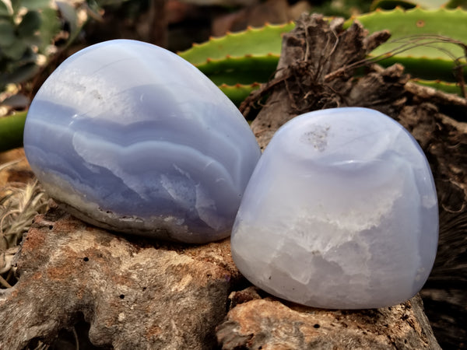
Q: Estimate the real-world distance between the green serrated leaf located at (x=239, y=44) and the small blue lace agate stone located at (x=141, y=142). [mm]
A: 141
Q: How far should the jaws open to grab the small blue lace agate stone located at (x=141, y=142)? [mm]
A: 48
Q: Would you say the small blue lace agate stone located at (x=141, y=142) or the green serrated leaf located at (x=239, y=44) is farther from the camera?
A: green serrated leaf
